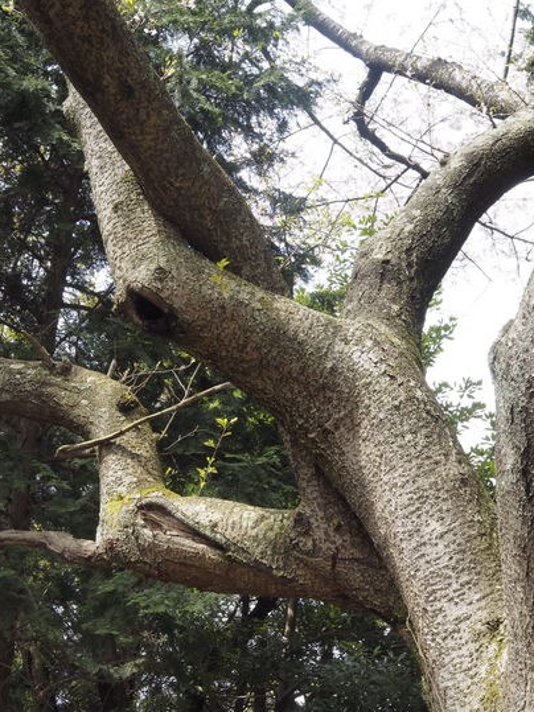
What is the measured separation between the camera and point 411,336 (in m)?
2.81

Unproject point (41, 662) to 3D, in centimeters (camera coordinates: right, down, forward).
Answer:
(-198, 269, 669)

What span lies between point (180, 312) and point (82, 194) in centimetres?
503

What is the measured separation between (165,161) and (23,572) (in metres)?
4.20

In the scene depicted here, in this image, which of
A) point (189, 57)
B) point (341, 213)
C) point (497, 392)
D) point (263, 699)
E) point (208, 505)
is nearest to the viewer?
point (497, 392)

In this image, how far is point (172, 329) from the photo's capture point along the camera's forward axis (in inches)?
107

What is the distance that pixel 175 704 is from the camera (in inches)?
241

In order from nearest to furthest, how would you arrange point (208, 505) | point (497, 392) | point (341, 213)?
point (497, 392)
point (208, 505)
point (341, 213)

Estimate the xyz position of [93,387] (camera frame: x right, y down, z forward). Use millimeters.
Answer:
(-777, 143, 3465)

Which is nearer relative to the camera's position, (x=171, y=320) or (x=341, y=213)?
(x=171, y=320)

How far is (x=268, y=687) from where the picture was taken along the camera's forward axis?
5817 millimetres

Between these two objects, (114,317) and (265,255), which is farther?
(114,317)

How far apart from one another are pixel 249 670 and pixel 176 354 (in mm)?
2572

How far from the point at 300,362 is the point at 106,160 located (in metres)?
1.23

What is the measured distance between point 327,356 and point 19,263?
538cm

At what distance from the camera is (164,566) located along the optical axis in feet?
8.56

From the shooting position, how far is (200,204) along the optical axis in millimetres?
2879

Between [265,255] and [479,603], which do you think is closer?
[479,603]

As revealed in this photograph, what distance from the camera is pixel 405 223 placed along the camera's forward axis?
121 inches

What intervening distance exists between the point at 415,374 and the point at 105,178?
4.81ft

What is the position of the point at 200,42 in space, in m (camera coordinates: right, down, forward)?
(-0.61, -2.90, 7.31)

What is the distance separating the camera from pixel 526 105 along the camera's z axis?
3.47m

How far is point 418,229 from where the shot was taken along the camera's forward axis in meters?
3.05
